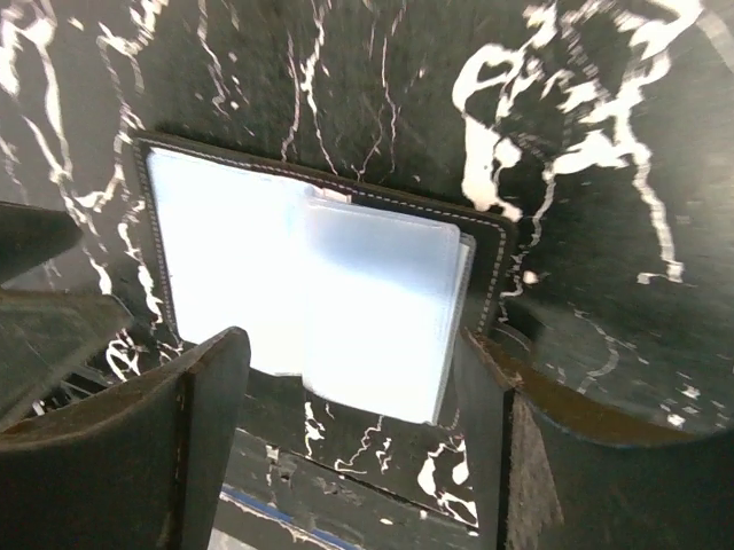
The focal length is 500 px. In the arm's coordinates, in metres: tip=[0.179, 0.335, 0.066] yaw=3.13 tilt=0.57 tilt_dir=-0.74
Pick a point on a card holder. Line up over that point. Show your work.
Card holder: pixel (239, 260)
Going straight down, the gripper lands at: (399, 278)
Offset right in the image ≈ -0.073 m
Offset up in the image ≈ -0.008 m (measured parallel to the ground, though from here the point appears above the landing spot)
Image right, in the arm's axes = (cos(yaw), sin(yaw)) = (cos(3.13), sin(3.13)) = (-1.000, 0.012)
Image up, in the arm's axes = (-sin(yaw), cos(yaw)) = (-0.012, -1.000)
Move = offset right · image right + offset up · image up = -0.073 · (-1.000, 0.012) + (-0.008) · (-0.012, -1.000) = (0.073, 0.007) m
Target = tip + move = (0.179, 0.335) + (0.073, 0.007) = (0.252, 0.342) m
Distance to move = √(0.073² + 0.007²) = 0.073 m
Lined up already (within 0.02 m)? 0.073 ≥ 0.02, so no
